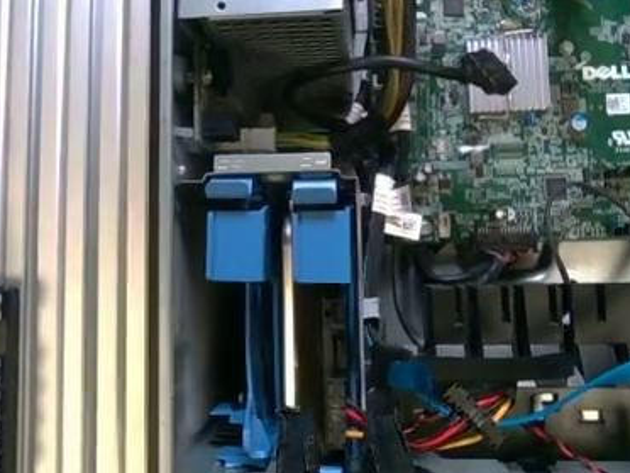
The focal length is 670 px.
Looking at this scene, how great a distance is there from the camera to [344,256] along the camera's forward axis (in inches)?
9.77

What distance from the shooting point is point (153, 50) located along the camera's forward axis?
242 mm

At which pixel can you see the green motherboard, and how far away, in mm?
(559, 24), 378 mm

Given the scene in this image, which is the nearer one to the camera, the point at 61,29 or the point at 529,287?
the point at 529,287

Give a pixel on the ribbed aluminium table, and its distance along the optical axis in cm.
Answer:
(34, 24), 43.1 cm

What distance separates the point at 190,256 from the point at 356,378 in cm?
8.1

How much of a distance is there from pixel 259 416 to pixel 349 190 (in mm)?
97

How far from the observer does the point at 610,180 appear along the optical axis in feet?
1.230

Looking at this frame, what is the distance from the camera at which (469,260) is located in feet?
1.241

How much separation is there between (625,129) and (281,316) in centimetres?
23.7

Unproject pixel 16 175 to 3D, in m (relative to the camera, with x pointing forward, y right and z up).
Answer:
(0.427, -0.197, 0.040)

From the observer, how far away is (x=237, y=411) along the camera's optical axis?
11.13 inches

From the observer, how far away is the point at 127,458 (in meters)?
0.418

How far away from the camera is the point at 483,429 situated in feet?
0.714

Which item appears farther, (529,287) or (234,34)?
(529,287)

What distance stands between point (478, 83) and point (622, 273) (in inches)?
6.23

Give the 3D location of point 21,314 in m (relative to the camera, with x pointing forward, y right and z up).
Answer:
(0.424, -0.189, -0.050)

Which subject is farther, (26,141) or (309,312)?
(26,141)

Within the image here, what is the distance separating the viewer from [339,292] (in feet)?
0.830
